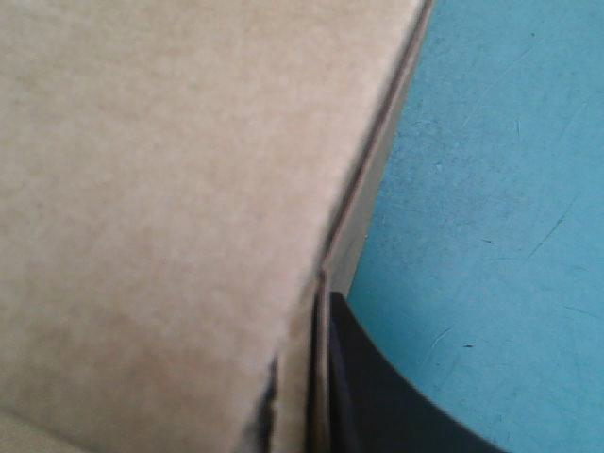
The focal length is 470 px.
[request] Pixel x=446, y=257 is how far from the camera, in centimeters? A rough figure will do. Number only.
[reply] 25
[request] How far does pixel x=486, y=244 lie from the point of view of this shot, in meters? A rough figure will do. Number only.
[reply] 0.25
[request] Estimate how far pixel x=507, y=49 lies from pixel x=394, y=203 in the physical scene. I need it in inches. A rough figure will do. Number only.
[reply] 4
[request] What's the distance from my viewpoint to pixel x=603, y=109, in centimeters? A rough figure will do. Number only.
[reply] 26
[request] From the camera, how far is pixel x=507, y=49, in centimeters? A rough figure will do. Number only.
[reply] 27
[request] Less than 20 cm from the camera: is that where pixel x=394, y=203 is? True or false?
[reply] false
